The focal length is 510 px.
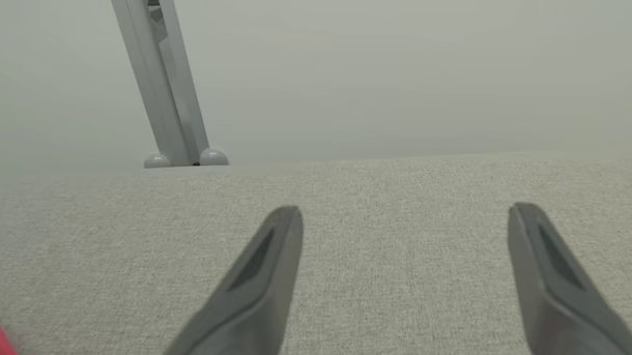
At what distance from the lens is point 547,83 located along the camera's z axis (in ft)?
2.110

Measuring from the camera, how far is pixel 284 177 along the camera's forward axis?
0.426 m

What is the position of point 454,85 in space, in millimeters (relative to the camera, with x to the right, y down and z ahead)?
(183, -124, 667)

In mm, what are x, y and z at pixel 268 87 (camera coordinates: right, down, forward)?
(-63, -122, 712)

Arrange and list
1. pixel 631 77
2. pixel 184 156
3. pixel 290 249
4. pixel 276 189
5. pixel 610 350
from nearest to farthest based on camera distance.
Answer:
pixel 610 350, pixel 290 249, pixel 276 189, pixel 631 77, pixel 184 156

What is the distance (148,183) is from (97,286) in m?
0.137

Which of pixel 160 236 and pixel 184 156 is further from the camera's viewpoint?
pixel 184 156

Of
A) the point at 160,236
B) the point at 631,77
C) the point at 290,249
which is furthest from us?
the point at 631,77

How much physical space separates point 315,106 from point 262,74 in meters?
0.081

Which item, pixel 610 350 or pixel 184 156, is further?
pixel 184 156

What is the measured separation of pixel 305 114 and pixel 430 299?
0.484m

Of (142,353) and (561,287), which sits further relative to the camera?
(142,353)

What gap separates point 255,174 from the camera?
439 millimetres

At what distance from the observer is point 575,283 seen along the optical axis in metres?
0.079

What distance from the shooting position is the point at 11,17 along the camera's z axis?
698 millimetres

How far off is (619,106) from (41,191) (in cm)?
66.7

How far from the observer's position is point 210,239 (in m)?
0.349

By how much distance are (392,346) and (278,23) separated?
1.660 feet

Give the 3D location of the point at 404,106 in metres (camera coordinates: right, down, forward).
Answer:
(0.121, -0.098, 0.695)

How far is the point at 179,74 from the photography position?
721mm

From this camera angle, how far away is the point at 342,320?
0.884ft

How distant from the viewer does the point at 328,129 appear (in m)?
0.733

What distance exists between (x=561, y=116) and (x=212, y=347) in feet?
2.278
